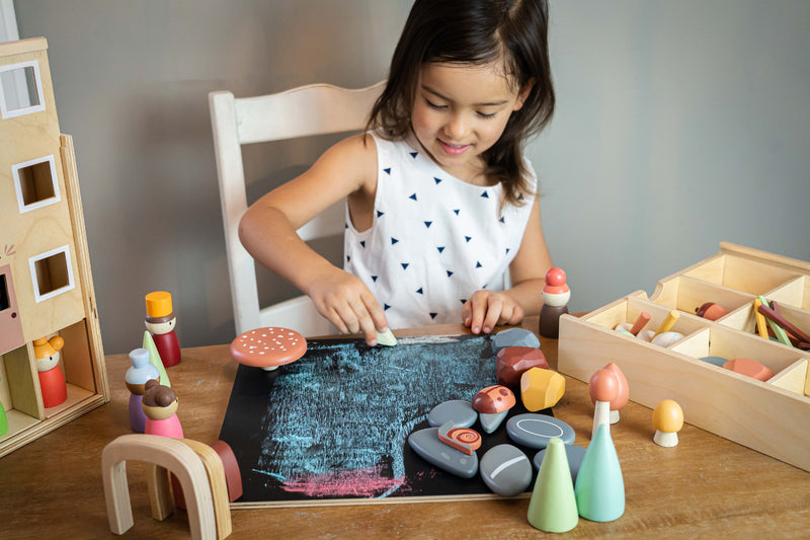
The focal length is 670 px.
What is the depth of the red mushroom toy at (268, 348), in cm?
74.8
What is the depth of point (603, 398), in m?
0.621
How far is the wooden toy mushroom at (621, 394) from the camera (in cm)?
64.5
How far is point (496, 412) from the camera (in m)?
0.639
